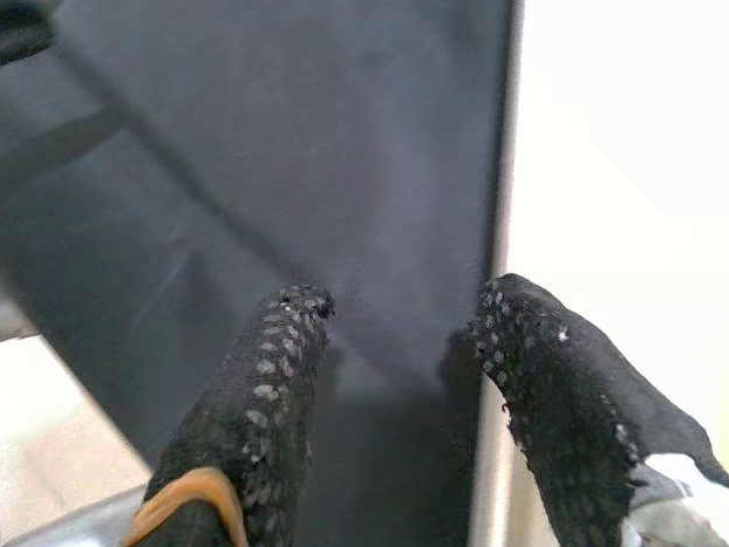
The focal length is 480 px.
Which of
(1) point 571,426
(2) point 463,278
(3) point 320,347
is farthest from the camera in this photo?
(2) point 463,278

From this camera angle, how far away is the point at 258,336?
76mm

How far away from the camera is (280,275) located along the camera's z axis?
15.2cm

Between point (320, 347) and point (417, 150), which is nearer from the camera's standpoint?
point (320, 347)

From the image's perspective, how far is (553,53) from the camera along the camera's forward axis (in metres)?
0.144

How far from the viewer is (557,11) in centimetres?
14.9

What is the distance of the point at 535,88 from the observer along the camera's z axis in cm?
14.4

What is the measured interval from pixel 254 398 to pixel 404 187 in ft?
0.329

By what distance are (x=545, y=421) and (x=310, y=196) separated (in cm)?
10.6

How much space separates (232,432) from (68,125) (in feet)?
0.566

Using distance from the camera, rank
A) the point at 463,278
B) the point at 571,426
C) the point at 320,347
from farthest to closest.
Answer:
the point at 463,278 → the point at 320,347 → the point at 571,426

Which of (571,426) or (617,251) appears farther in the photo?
(617,251)

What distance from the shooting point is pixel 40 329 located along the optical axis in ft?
0.543

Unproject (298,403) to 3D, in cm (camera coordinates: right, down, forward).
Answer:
(-1.0, 2.0, 7.2)

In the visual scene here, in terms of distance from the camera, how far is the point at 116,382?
0.155 m

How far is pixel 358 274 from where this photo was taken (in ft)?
0.484

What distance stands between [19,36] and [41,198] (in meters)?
0.075

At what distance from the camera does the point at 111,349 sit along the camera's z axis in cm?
15.8

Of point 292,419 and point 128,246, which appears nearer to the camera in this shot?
point 292,419

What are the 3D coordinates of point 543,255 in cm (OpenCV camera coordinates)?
(4.9, -0.5, 12.9)

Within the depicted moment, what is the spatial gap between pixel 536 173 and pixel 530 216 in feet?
0.044

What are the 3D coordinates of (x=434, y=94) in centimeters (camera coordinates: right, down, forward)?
(2.3, -5.9, 15.5)

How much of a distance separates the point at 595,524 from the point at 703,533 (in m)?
0.013
